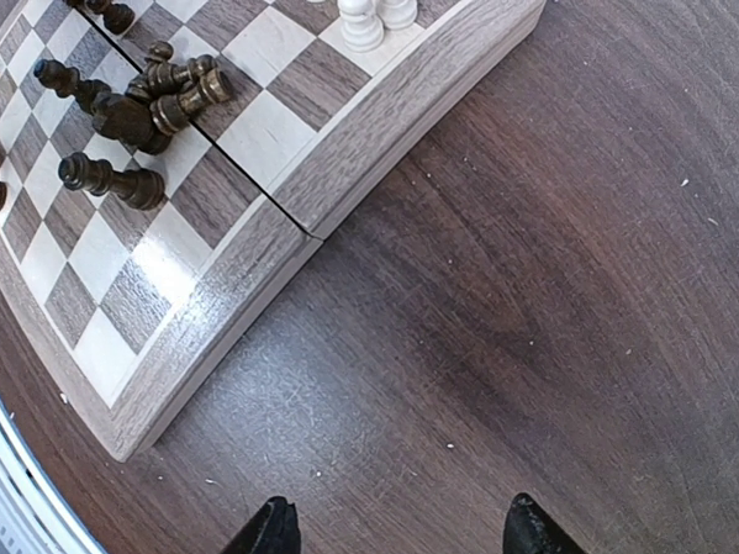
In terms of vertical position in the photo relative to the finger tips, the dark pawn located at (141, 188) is further up.
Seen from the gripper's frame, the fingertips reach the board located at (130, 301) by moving 11.2cm to the left, 2.3cm up and 7.5cm forward.
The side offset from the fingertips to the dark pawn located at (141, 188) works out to 9.8cm to the left.
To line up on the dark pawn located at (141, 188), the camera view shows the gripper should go up.
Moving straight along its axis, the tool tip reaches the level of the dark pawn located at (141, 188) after 7.9cm.
